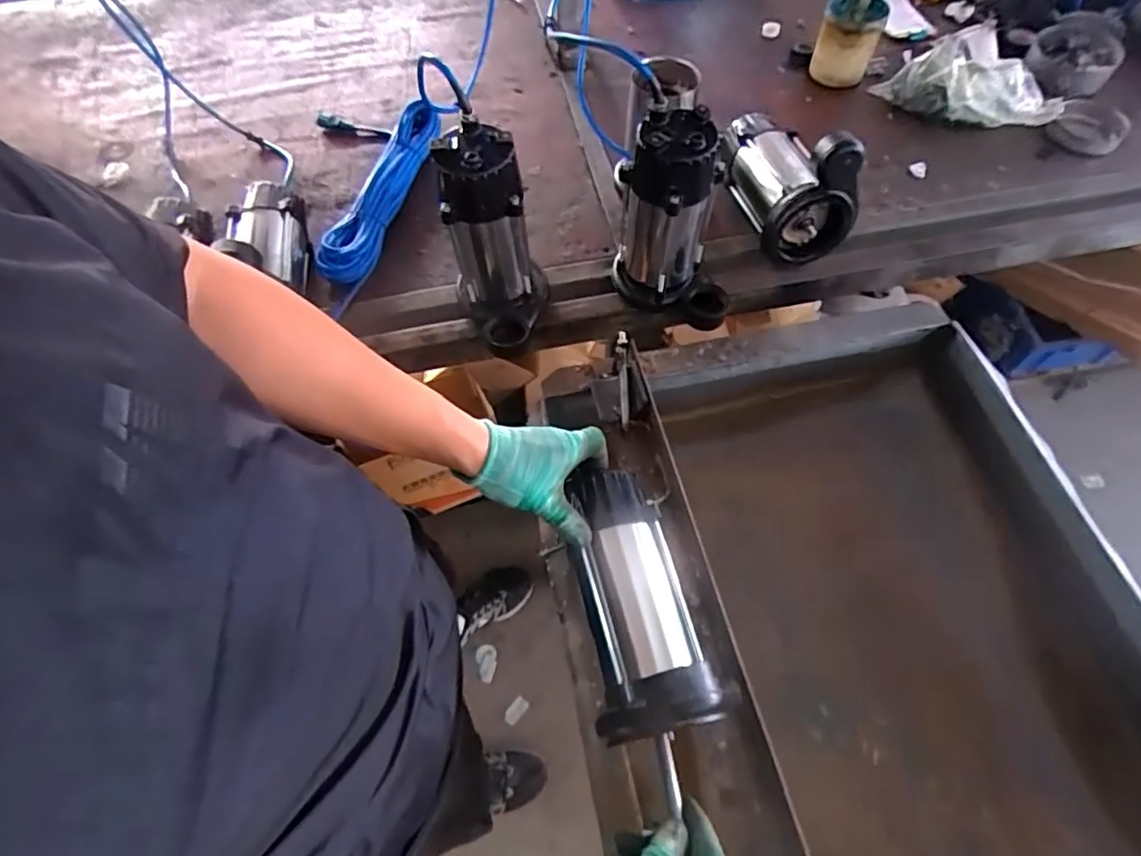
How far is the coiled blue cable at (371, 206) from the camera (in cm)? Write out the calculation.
Edges: (434, 108), (329, 282)
True size ≈ 30.6 cm
Size in pixels = √((434 - 329)² + (282 - 108)²) = 203 px
Focal length ≈ 590 px
Distance from the camera = focal length × true size / size in pixels = 590 × 30.6 / 203 = 88.9 cm
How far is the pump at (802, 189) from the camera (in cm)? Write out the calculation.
Edges: (791, 130), (791, 266)
True size ≈ 18.3 cm
Size in pixels = 266 - 130 = 136 px
Distance from the camera = focal length × true size / size in pixels = 590 × 18.3 / 136 = 79.4 cm
